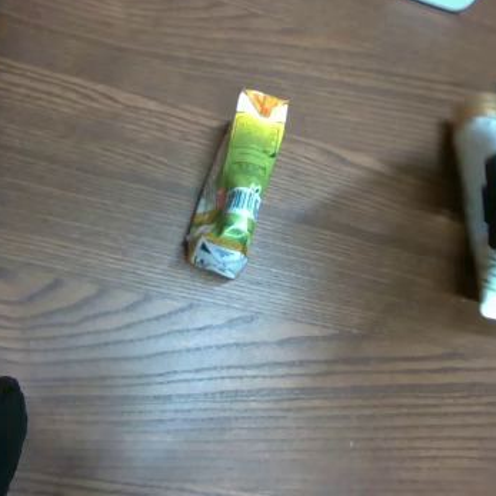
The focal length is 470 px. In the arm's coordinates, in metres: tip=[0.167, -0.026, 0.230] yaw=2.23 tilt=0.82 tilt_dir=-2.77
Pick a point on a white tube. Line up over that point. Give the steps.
White tube: at (485, 130)
Going straight down, the gripper lands at: (154, 396)
Error right in the picture ≈ 0.277 m
Error up in the picture ≈ 0.233 m
Picture right, in the arm's axes = (cos(yaw), sin(yaw)) = (cos(2.23), sin(2.23)) = (-0.612, 0.790)
Picture up, in the arm's axes = (-sin(yaw), cos(yaw)) = (-0.790, -0.612)
Move = error right · picture right + error up · picture up = 0.277 · (-0.612, 0.790) + 0.233 · (-0.790, -0.612) = (-0.354, 0.076) m
Goal = tip + move = (0.167, -0.026) + (-0.354, 0.076) = (-0.187, 0.050) m
Length of the move = √((-0.354)² + 0.076²) = 0.362 m
Lined up before the move (within 0.02 m)? 0.362 ≥ 0.02, so no
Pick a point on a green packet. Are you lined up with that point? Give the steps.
Green packet: at (222, 229)
Going straight down, the gripper lands at: (154, 396)
Error right in the picture ≈ 0.032 m
Error up in the picture ≈ 0.107 m
Picture right, in the arm's axes = (cos(yaw), sin(yaw)) = (cos(2.23), sin(2.23)) = (-0.612, 0.790)
Picture up, in the arm's axes = (-sin(yaw), cos(yaw)) = (-0.790, -0.612)
Move = error right · picture right + error up · picture up = 0.032 · (-0.612, 0.790) + 0.107 · (-0.790, -0.612) = (-0.104, -0.040) m
Goal = tip + move = (0.167, -0.026) + (-0.104, -0.040) = (0.063, -0.066) m
Length of the move = √((-0.104)² + (-0.040)²) = 0.111 m
Lined up (within 0.02 m)? 0.111 ≥ 0.02, so no
